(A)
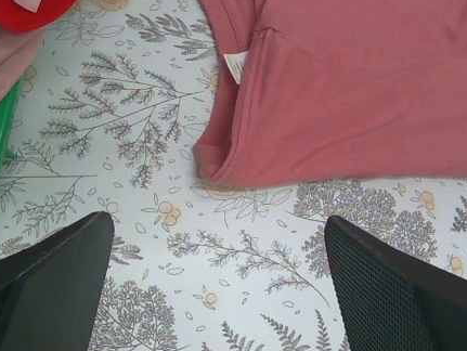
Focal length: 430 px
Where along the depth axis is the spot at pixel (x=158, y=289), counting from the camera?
29.2 centimetres
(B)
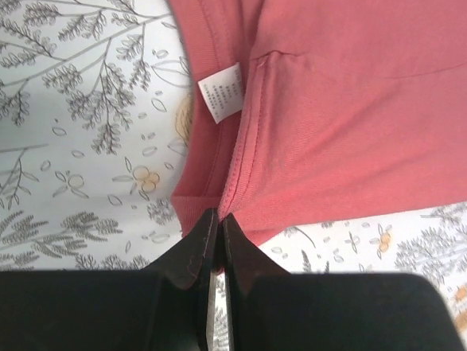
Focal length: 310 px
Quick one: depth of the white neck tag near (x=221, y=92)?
16.2 centimetres
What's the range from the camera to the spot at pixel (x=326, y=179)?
18.0 centimetres
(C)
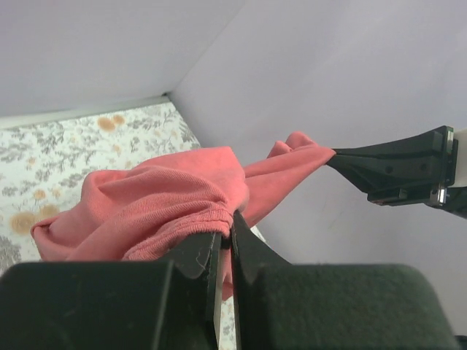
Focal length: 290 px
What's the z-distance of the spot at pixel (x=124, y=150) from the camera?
67.2 centimetres
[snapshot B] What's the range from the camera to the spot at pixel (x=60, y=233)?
17.8 centimetres
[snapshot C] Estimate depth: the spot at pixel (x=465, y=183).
27.5 centimetres
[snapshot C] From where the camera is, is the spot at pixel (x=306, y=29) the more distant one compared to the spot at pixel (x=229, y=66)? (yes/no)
No
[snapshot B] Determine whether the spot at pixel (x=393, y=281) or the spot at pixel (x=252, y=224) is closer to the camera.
The spot at pixel (x=393, y=281)
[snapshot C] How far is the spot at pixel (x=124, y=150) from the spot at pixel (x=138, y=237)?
58.5 centimetres
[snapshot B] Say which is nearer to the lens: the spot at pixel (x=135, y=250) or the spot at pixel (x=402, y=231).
The spot at pixel (x=135, y=250)
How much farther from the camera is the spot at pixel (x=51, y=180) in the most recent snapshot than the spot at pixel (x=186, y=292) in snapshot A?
23.3 centimetres
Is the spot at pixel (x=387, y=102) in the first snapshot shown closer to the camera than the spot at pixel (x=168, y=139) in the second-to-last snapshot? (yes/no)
No
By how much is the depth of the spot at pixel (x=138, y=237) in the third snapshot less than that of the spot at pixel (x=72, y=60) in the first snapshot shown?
17.2 centimetres
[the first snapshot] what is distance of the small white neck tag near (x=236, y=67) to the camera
32.3 centimetres
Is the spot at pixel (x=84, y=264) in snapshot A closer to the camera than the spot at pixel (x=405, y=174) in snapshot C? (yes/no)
Yes
